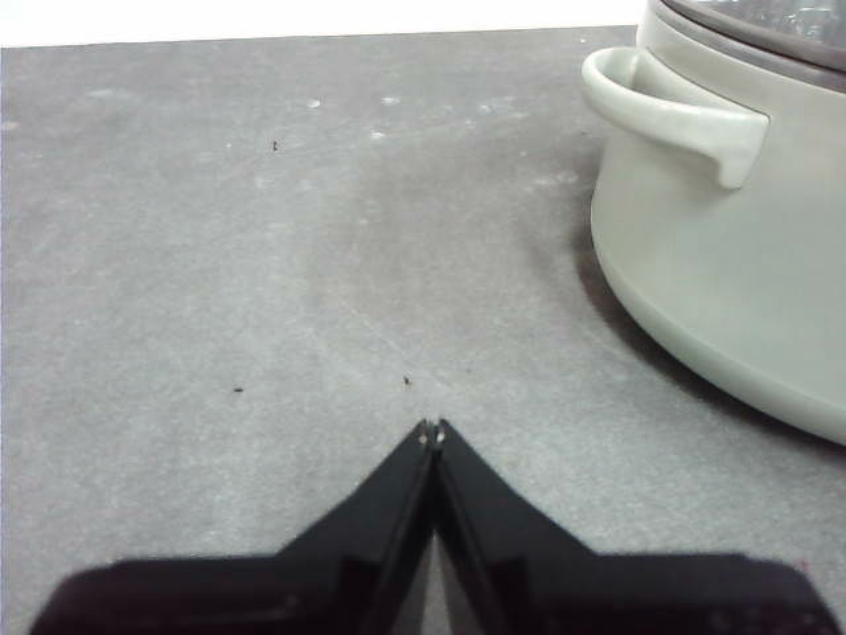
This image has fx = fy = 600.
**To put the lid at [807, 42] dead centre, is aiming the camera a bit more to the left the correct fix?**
No.

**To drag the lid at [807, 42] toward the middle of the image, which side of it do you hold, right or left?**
Left.

